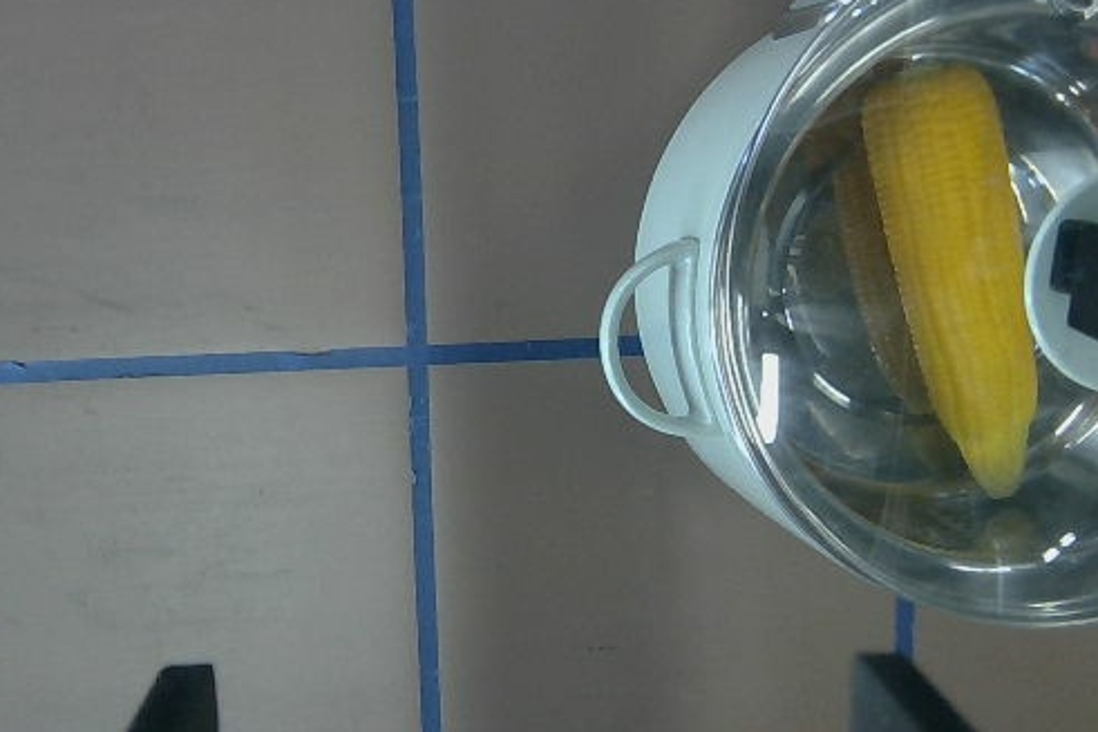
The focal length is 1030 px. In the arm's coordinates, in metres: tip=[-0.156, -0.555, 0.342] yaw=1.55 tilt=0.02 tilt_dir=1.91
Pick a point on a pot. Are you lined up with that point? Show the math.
Pot: pixel (651, 341)
Going straight down, the gripper lands at: (458, 359)
Offset right in the picture ≈ 0.079 m
Offset up in the picture ≈ 0.017 m
Picture right, in the arm's axes = (cos(yaw), sin(yaw)) = (cos(1.55), sin(1.55)) = (0.021, 1.000)
Picture up, in the arm's axes = (-sin(yaw), cos(yaw)) = (-1.000, 0.021)
Move = offset right × picture right + offset up × picture up = 0.079 × (0.021, 1.000) + 0.017 × (-1.000, 0.021) = (-0.015, 0.079) m
New position = tip + move = (-0.156, -0.555) + (-0.015, 0.079) = (-0.171, -0.476) m
Distance to move = √((-0.015)² + 0.079²) = 0.080 m
Lined up (within 0.02 m)? 0.080 ≥ 0.02, so no
